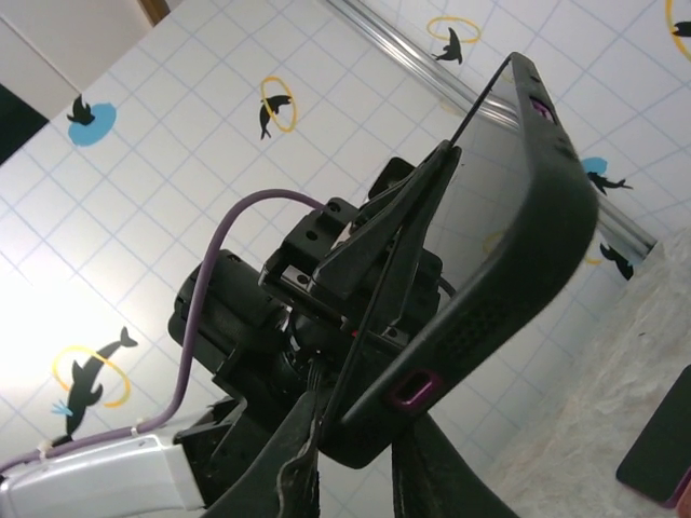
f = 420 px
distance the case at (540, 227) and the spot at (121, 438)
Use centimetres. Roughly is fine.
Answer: 37 cm
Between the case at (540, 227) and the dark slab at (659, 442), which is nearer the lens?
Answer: The case
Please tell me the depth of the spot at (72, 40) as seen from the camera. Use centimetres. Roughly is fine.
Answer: 186 cm
